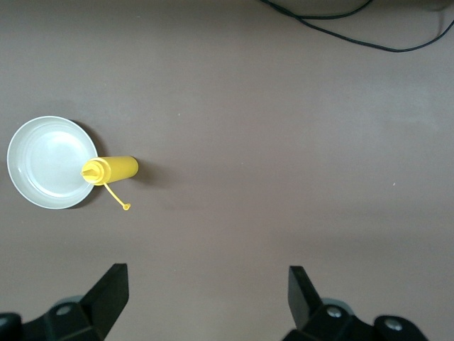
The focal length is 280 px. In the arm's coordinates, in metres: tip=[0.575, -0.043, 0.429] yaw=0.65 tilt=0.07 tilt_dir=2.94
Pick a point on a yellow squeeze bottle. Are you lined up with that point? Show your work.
Yellow squeeze bottle: pixel (100, 170)
Spot straight below the gripper: (231, 186)
Error right in the picture ≈ -0.209 m
Error up in the picture ≈ 0.046 m
Picture right, in the arm's axes = (cos(yaw), sin(yaw)) = (cos(0.65), sin(0.65)) = (0.796, 0.605)
Picture up, in the arm's axes = (-sin(yaw), cos(yaw)) = (-0.605, 0.796)
Move = error right · picture right + error up · picture up = -0.209 · (0.796, 0.605) + 0.046 · (-0.605, 0.796) = (-0.194, -0.090) m
Target = tip + move = (0.575, -0.043) + (-0.194, -0.090) = (0.381, -0.133) m
Length of the move = √((-0.194)² + (-0.090)²) = 0.214 m
Lined up (within 0.02 m)? 0.214 ≥ 0.02, so no
